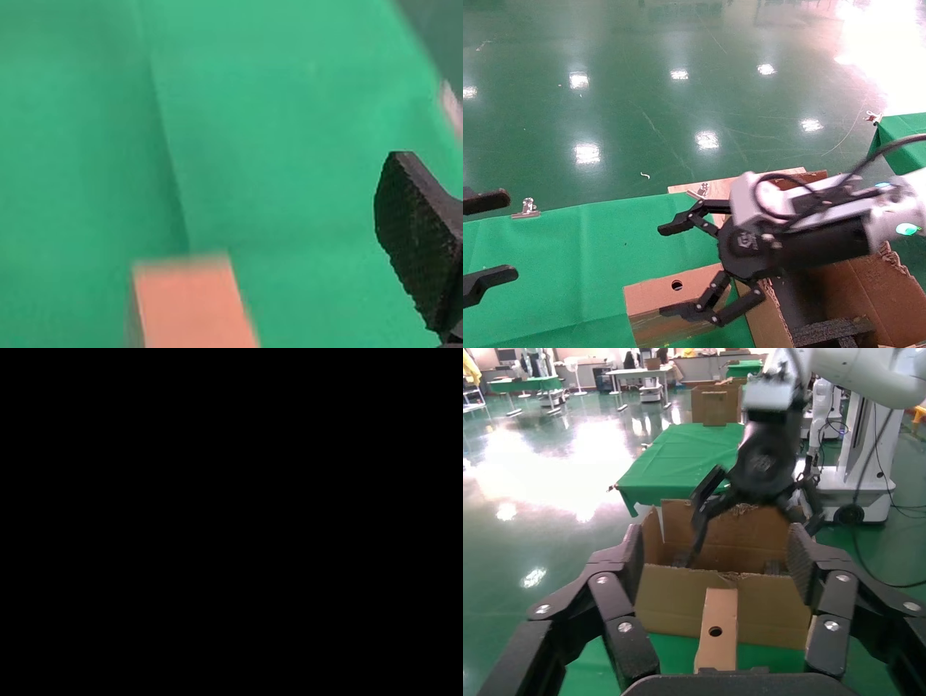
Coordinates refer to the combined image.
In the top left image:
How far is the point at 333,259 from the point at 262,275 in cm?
7.2

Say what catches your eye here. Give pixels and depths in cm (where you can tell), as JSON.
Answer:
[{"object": "box", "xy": [195, 347]}, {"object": "cloth-covered table", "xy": [144, 37], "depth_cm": 79.6}]

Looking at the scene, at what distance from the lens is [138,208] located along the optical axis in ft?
2.140

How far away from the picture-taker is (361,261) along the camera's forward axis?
0.646 m

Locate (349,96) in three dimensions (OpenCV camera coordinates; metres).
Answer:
(0.136, -0.092, 0.773)

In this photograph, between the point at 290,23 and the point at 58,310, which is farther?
the point at 290,23

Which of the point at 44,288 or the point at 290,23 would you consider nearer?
the point at 44,288

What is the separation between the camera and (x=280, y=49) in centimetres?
80.9

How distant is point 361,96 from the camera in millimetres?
775

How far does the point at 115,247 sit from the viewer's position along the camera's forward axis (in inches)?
24.50

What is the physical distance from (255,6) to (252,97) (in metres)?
0.164

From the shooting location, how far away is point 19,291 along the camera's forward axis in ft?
1.936

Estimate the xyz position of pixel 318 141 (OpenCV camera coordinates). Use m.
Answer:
(0.094, -0.037, 0.729)

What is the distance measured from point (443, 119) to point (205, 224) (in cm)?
31.6

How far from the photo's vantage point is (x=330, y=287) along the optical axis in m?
0.627

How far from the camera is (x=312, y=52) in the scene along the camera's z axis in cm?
81.2

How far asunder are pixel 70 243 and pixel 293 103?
12.04 inches
